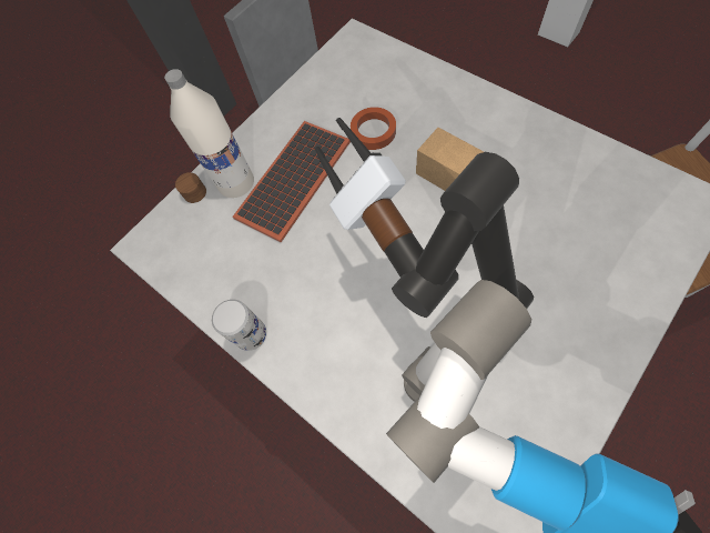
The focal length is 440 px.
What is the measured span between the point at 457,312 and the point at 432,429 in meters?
0.106

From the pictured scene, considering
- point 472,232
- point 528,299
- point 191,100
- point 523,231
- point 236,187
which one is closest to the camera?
point 472,232

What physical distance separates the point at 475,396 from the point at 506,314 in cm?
8.0

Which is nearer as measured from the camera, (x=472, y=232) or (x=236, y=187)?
(x=472, y=232)

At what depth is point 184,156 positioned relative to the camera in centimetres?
220.7

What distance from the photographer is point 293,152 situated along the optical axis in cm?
101.8

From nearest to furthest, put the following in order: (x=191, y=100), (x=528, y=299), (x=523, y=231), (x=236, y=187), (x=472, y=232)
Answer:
(x=472, y=232), (x=528, y=299), (x=191, y=100), (x=523, y=231), (x=236, y=187)

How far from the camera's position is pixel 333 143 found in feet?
3.352

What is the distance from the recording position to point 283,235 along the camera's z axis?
36.90 inches

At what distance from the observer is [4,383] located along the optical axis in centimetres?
180.6

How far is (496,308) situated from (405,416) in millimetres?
133

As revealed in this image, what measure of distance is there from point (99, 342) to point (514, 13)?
2.664 meters

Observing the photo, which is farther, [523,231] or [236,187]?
[236,187]

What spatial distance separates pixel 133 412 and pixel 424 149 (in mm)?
1531

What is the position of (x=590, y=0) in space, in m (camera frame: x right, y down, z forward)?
(1.134, -1.279, 2.095)

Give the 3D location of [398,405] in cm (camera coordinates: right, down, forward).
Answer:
(7.9, 25.2, 78.8)

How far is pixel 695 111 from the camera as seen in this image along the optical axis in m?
2.040

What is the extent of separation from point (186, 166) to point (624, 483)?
2218mm

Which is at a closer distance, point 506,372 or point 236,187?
point 506,372

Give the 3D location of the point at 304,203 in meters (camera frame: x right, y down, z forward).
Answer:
(-0.112, -0.139, 0.963)

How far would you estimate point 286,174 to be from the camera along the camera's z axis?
3.261 feet

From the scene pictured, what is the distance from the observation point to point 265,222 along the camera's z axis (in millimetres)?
948

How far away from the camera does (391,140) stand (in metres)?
1.018
